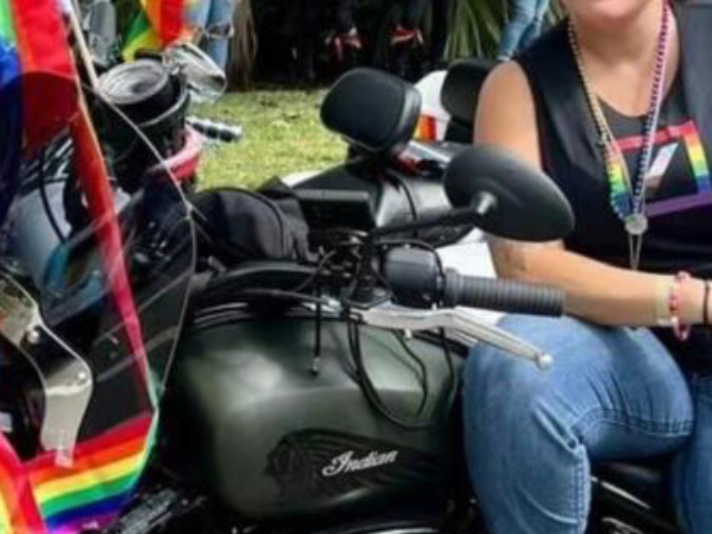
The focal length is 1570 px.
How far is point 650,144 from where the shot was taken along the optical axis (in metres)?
2.38

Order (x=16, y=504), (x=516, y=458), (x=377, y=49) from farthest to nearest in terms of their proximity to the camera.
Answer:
(x=377, y=49) → (x=516, y=458) → (x=16, y=504)

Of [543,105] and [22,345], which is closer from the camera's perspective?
[22,345]

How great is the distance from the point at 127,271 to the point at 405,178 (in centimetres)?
100

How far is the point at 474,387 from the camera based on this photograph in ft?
7.43

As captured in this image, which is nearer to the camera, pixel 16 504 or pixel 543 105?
pixel 16 504

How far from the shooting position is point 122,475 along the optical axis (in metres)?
1.98

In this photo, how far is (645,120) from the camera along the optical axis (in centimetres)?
240

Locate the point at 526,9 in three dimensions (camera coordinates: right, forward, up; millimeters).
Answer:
(1098, 10176, 1659)

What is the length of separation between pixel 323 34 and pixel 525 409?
913 centimetres

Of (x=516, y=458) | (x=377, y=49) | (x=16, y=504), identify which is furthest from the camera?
(x=377, y=49)

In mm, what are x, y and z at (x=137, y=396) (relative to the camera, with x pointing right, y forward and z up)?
(-276, 1984, -164)

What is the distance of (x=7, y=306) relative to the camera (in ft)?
6.42

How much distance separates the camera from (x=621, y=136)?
7.87 feet

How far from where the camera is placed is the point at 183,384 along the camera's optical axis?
221 centimetres

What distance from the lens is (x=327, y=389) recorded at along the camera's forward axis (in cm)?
222

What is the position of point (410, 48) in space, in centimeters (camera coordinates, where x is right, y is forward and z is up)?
(37, 1077, 150)

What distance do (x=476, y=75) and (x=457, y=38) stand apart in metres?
8.44

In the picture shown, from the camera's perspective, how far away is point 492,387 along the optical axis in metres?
2.24

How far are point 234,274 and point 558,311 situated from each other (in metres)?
0.48

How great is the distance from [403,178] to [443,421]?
68 cm

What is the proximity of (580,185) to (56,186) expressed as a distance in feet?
2.68

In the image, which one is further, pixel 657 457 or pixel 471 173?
pixel 657 457
